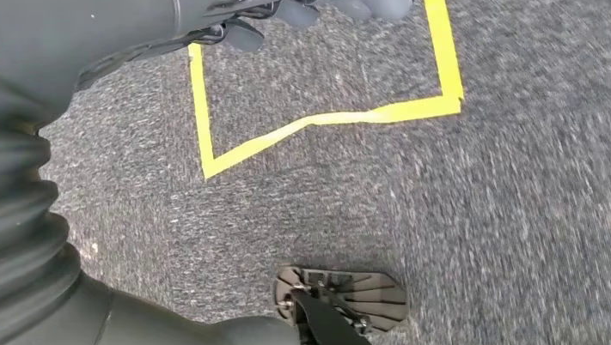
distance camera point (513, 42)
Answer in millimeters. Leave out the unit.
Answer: 388
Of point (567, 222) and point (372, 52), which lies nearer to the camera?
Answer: point (567, 222)
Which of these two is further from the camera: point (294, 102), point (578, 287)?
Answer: point (294, 102)
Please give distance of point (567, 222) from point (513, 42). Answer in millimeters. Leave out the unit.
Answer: 188
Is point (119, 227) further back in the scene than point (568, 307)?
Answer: Yes
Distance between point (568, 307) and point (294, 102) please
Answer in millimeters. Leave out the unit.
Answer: 371
